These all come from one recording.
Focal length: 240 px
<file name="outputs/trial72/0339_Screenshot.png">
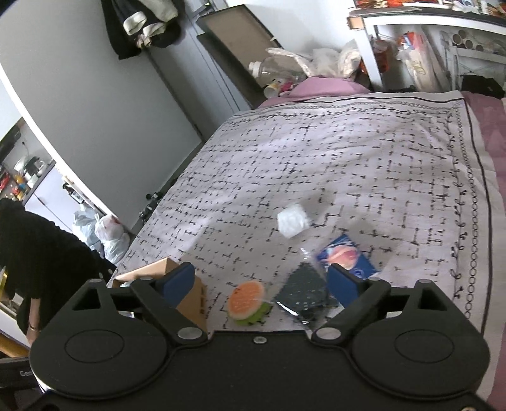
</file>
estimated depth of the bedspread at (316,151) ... 47.5 cm
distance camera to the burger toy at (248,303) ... 28.1 cm
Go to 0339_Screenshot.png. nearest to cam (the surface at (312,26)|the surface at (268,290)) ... The surface at (268,290)
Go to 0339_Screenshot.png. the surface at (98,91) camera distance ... 106.6 cm
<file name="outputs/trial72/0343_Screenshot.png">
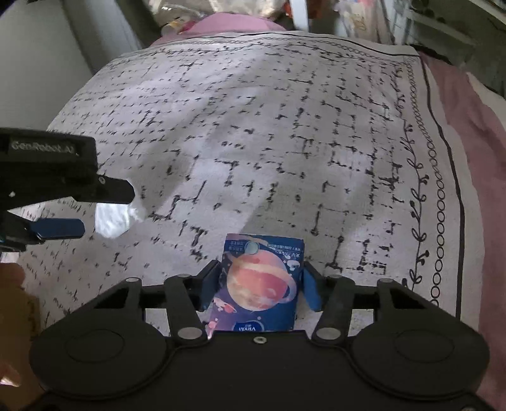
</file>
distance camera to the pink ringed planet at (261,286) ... 11.7 cm
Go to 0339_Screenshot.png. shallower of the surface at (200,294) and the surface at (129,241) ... The surface at (200,294)
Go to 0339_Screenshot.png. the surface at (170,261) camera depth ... 31.8 cm
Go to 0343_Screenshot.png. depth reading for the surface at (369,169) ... 19.4 cm
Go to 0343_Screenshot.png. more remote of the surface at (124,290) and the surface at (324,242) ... The surface at (324,242)
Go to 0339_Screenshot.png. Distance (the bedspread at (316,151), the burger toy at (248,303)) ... 33.4 cm
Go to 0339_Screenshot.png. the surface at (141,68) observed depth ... 128.0 cm
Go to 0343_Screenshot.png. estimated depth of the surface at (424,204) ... 17.2 cm
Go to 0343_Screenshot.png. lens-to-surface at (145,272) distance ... 16.7 cm
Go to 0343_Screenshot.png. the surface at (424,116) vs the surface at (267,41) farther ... The surface at (267,41)
